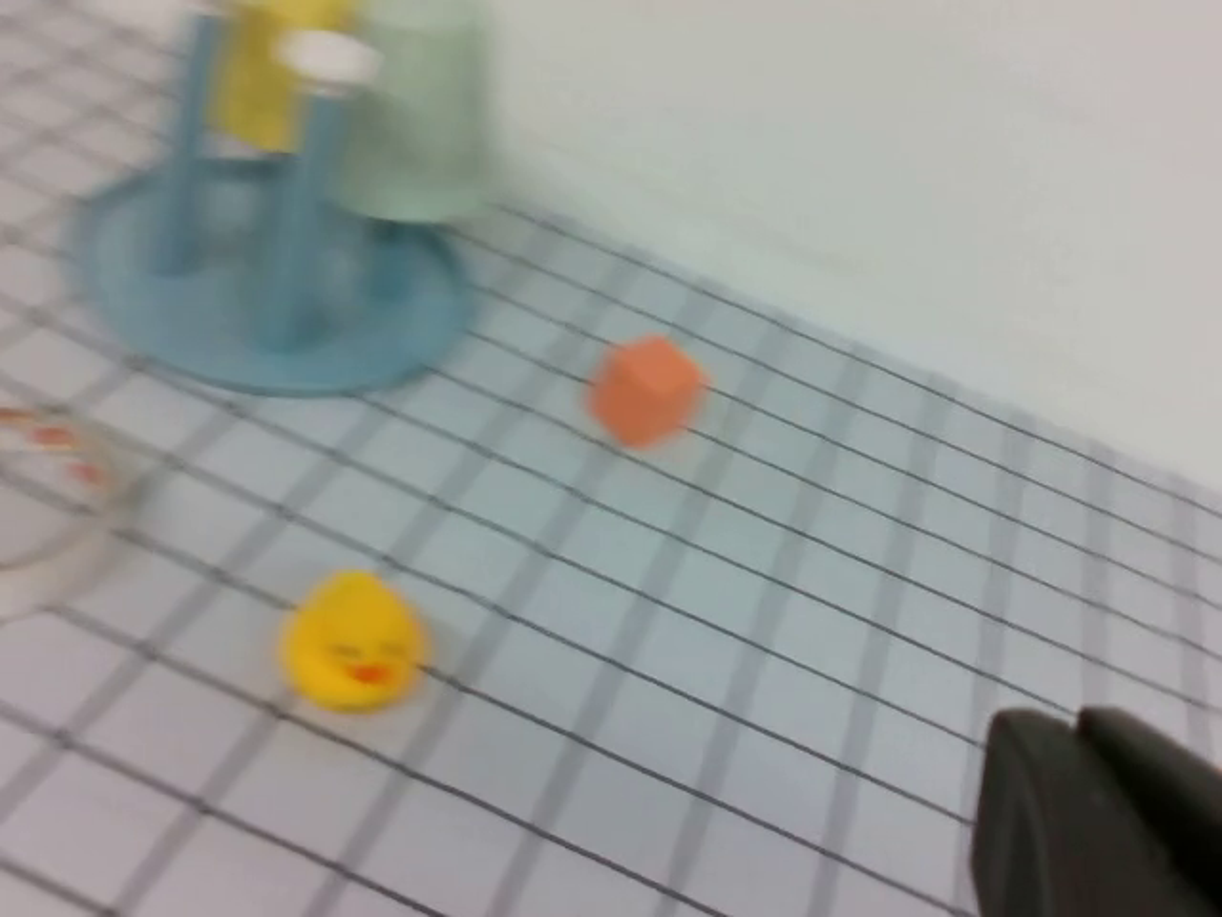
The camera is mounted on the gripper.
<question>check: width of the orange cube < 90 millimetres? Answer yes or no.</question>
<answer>Yes.</answer>
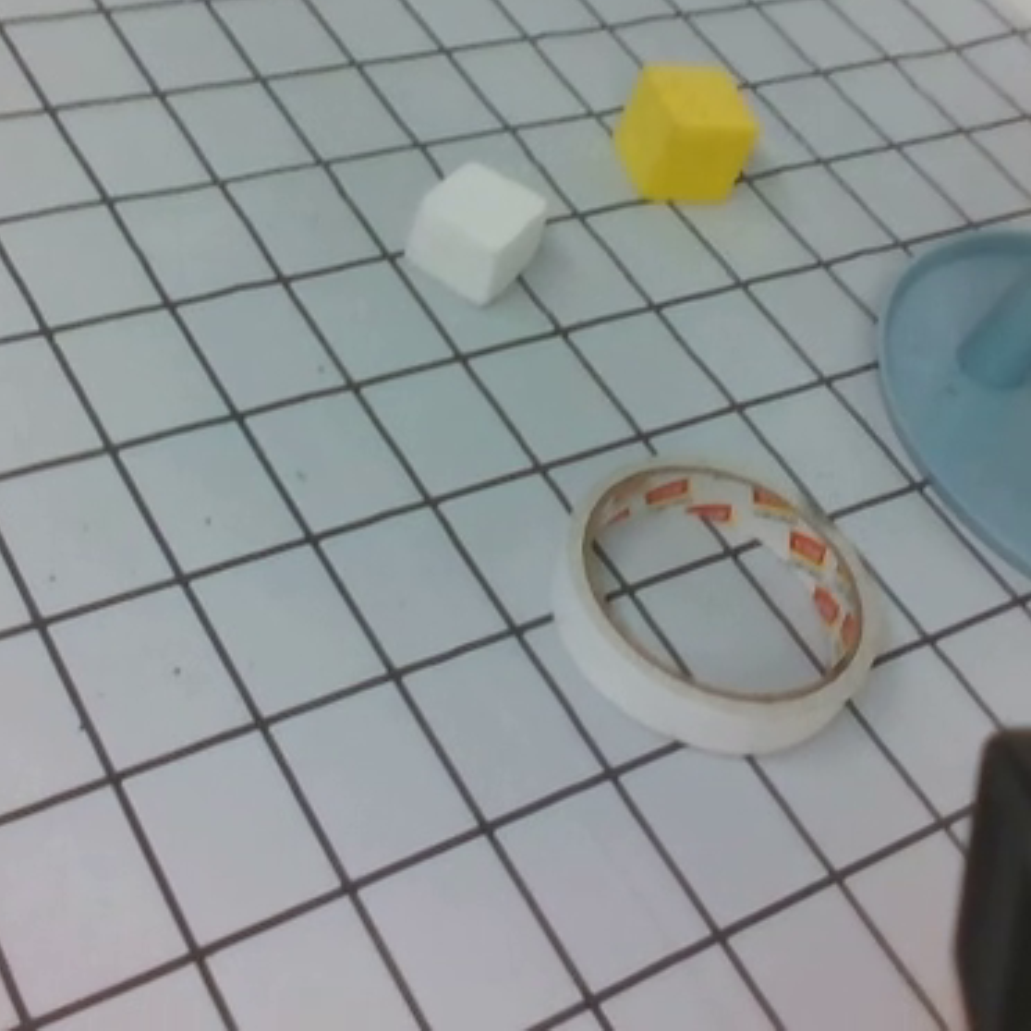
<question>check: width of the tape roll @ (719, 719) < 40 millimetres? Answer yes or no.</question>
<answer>No.</answer>
